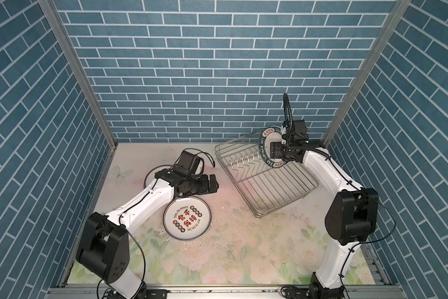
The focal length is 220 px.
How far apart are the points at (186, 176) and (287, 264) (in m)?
0.52
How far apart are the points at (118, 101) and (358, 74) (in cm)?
108.5
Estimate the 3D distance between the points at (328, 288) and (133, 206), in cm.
59.4
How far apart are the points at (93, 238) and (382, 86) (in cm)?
109.4
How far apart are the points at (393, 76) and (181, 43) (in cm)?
79.9
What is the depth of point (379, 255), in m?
0.89
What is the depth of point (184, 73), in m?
0.96
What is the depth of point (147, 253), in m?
0.85
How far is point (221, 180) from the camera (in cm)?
107.7
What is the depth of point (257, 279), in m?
0.80
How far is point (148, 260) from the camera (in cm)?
84.1
